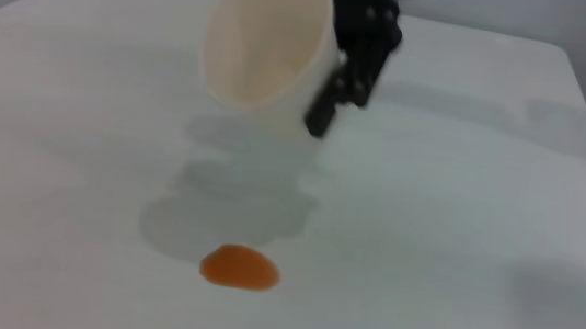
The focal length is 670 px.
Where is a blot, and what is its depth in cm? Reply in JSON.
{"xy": [236, 265], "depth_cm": 38.1}
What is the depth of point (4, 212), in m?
0.390
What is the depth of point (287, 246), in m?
0.404
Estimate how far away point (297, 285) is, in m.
0.374
